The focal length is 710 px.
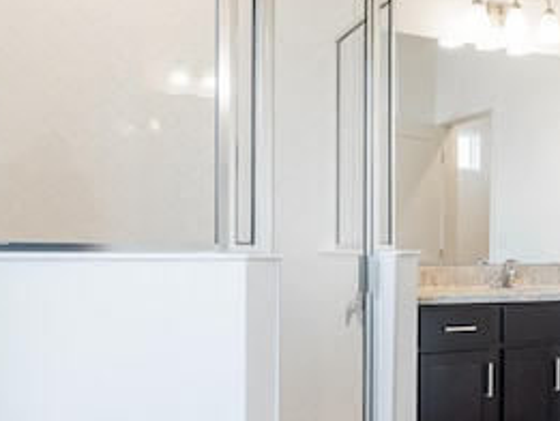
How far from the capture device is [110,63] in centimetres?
266

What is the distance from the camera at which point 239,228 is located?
191 centimetres

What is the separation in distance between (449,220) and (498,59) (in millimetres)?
876

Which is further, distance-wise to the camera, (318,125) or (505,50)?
(505,50)

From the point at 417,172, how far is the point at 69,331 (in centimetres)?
196

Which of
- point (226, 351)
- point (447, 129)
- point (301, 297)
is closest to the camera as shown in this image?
point (226, 351)

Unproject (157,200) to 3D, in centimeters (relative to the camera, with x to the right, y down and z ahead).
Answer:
(-36, -3, 225)

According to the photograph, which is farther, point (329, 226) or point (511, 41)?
point (511, 41)

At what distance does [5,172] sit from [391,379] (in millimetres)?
1406

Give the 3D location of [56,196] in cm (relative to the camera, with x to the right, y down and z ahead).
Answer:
(-69, -4, 238)

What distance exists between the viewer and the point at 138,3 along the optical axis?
2678 millimetres

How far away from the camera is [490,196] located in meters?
3.38

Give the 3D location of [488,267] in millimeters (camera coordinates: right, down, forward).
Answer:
(1034, 282, 3388)

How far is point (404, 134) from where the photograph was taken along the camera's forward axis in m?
3.25

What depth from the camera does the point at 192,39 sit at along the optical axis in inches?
85.8

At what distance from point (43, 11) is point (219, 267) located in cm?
133

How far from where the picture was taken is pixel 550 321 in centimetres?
293

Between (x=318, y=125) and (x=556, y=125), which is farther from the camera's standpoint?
(x=556, y=125)

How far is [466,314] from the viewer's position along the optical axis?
2.80 m

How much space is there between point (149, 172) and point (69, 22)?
0.70 m

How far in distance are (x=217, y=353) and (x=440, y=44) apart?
86.5 inches

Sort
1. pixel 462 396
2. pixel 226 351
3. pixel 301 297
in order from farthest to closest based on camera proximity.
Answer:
pixel 462 396 → pixel 301 297 → pixel 226 351

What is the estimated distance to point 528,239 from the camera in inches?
137
